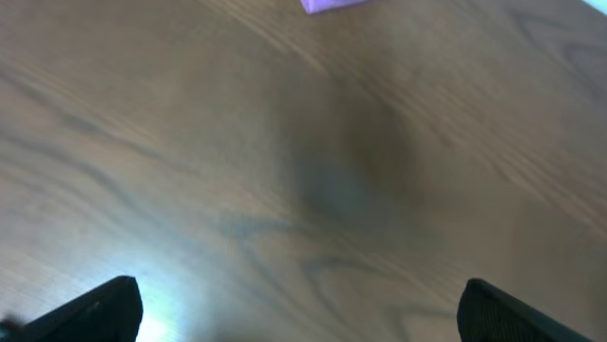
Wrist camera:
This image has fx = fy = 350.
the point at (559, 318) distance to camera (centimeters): 43.4
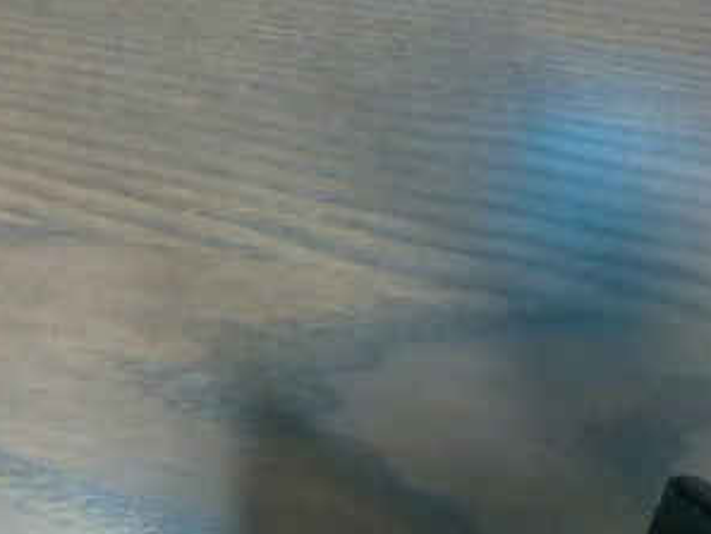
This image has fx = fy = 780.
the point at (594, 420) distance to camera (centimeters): 20.0
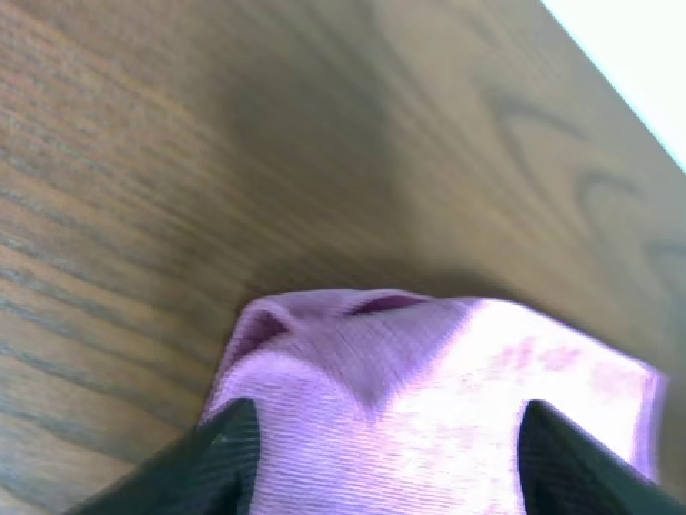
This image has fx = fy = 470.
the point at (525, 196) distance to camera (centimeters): 27.5
